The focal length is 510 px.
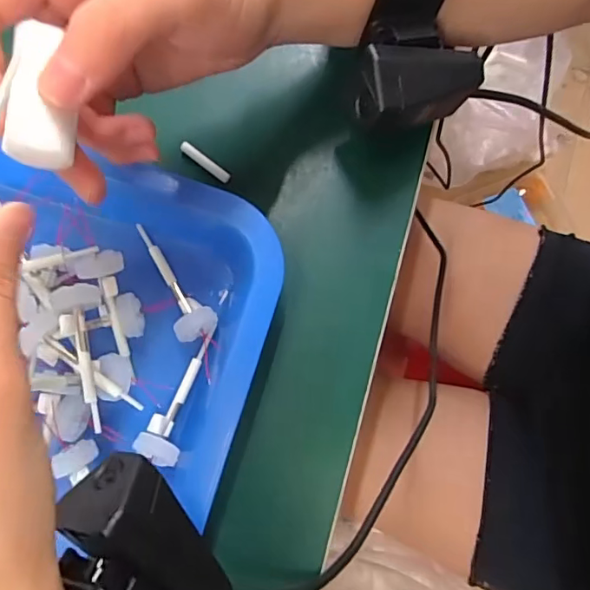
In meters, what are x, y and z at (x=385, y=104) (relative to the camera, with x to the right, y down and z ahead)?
(0.040, -0.084, 0.225)

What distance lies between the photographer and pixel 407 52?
0.234 m

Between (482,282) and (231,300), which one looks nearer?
(231,300)

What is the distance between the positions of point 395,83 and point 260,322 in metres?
0.125

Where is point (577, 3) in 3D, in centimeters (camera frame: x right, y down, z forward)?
(15.1, -15.6, 27.4)

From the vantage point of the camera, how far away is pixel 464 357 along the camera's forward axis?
1.571ft

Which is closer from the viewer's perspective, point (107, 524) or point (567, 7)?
point (107, 524)

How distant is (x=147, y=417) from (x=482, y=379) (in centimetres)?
35.6

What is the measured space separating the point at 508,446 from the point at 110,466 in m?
0.362

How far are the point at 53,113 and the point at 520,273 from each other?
396 mm

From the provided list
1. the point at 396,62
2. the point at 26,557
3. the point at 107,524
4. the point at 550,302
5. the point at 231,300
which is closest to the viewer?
the point at 26,557

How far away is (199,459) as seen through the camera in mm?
237

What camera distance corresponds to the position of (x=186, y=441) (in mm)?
244

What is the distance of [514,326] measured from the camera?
1.469 feet

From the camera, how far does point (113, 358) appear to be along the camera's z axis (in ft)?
0.788

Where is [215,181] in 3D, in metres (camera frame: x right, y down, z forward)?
(-0.042, -0.060, 0.273)

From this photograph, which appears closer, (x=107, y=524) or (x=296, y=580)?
(x=107, y=524)

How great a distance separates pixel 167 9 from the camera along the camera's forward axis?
6.03 inches

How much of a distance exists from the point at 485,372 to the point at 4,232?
433mm

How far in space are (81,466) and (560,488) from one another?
0.357 meters

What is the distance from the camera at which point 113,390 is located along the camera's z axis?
8.95 inches

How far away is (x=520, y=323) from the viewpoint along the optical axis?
0.440m

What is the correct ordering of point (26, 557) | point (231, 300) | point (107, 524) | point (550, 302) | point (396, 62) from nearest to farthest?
point (26, 557) → point (107, 524) → point (396, 62) → point (231, 300) → point (550, 302)
